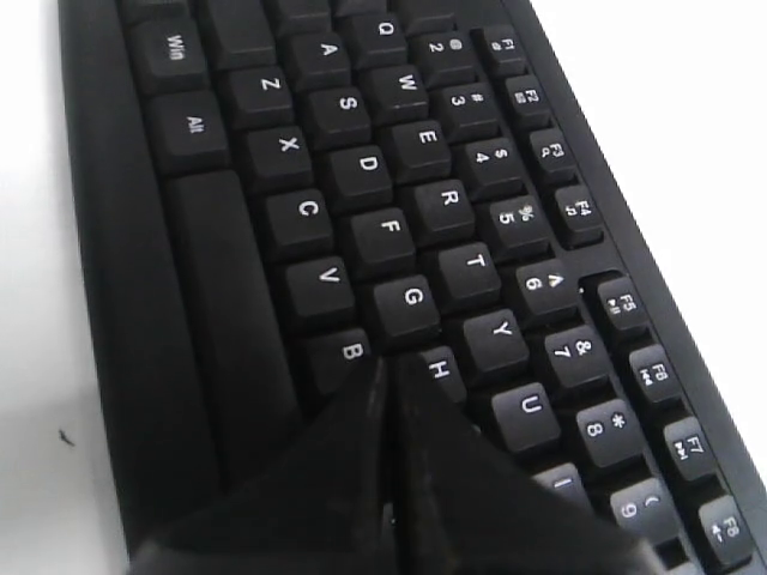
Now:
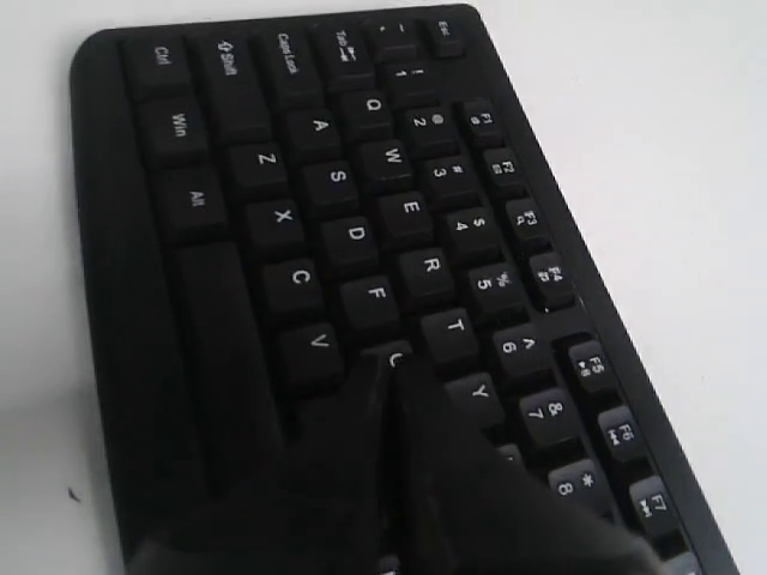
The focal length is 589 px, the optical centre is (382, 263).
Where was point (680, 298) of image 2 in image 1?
[713, 240]
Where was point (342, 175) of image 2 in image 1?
[352, 102]
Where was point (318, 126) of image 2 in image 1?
[326, 50]
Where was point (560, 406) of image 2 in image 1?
[588, 345]
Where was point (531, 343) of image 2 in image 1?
[557, 280]
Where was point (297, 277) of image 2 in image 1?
[305, 208]
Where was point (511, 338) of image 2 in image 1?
[535, 274]
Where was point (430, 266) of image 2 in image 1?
[448, 199]
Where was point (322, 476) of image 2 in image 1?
on the gripper
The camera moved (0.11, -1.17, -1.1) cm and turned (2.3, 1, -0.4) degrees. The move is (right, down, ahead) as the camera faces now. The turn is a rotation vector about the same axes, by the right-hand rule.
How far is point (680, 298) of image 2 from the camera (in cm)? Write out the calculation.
Same point in image 1: (713, 240)
Lens distortion: small
With the camera's turn undone = (713, 240) rotated by (-2.3, -1, 0.4) degrees = (699, 266)
Parallax in y = 266 − 298 = -32 px
Pixels from centre = 266 − 263 = 3 px
Depth = (focal length × move down − pixels from centre × move ahead) ÷ parallax = (589 × (-1.17) − 3 × (-1.1)) ÷ (-32) = (-689.13 − (-3.3)) ÷ (-32) = -685.83 ÷ (-32) = 21.4 cm
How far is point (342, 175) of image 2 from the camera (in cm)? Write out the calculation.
Same point in image 1: (352, 102)
Lens distortion: small
With the camera's turn undone = (352, 102) rotated by (-2.3, -1, 0.4) degrees = (343, 127)
Parallax in y = 127 − 175 = -48 px
Pixels from centre = 127 − 263 = -136 px
Depth = (focal length × move down − pixels from centre × move ahead) ÷ parallax = (589 × (-1.17) − (-136) × (-1.1)) ÷ (-48) = (-689.13 − 149.6) ÷ (-48) = -838.73 ÷ (-48) = 17.5 cm
